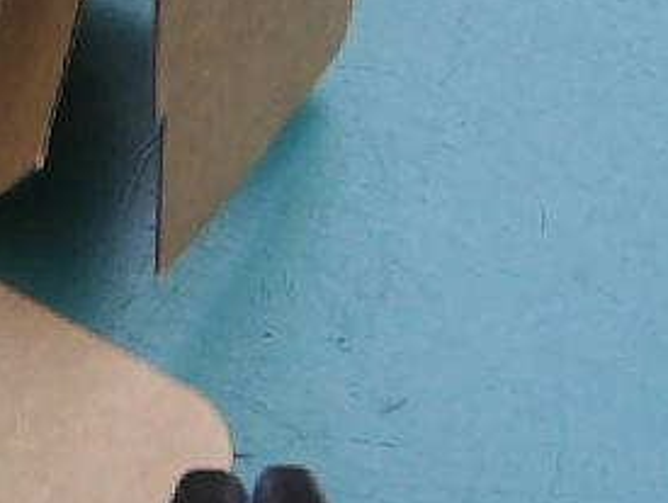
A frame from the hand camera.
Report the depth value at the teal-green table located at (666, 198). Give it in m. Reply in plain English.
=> The estimated depth of the teal-green table located at (666, 198) from the camera is 0.365 meters.
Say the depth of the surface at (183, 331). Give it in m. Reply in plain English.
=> The surface at (183, 331) has a depth from the camera of 0.328 meters.
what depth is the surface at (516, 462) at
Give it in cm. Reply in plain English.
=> In camera coordinates, the surface at (516, 462) has a depth of 32.9 centimeters.
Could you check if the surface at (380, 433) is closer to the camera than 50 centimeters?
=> Yes.
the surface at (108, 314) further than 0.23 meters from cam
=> Yes.
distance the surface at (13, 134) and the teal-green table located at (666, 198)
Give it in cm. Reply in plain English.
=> The direct distance between the surface at (13, 134) and the teal-green table located at (666, 198) works out to 19.1 centimeters.
